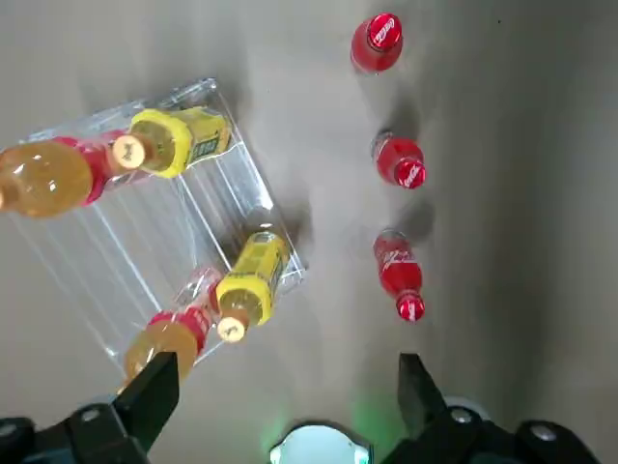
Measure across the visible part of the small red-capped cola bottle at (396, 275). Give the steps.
Real size: about 5.3 cm
Edges: (379, 280), (421, 269)
Size in pixels = sqrt((421 - 379)^2 + (280 - 269)^2) = 43 px
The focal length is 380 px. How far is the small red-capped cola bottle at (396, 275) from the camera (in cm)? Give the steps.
Distance from the camera = focal length * real size / size in pixels = 380 * 5.3 / 43 = 46.8 cm
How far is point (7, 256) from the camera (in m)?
0.636
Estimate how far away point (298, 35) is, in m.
0.479
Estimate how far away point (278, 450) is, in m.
0.706
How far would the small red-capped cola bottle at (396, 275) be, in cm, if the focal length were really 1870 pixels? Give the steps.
Distance from the camera = focal length * real size / size in pixels = 1870 * 5.3 / 43 = 230.5 cm
